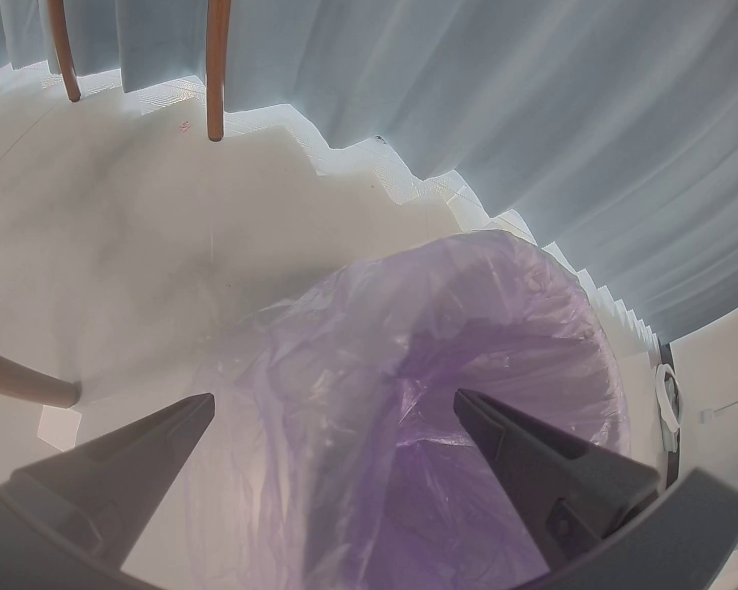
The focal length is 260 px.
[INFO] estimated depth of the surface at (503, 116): 41.2 cm
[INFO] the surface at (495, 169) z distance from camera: 49.8 cm
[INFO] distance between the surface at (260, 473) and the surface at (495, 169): 64.9 cm
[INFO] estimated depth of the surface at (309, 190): 39.4 cm
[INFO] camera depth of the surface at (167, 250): 25.8 cm
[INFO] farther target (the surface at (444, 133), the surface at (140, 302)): the surface at (444, 133)
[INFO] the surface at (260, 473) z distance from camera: 23.4 cm
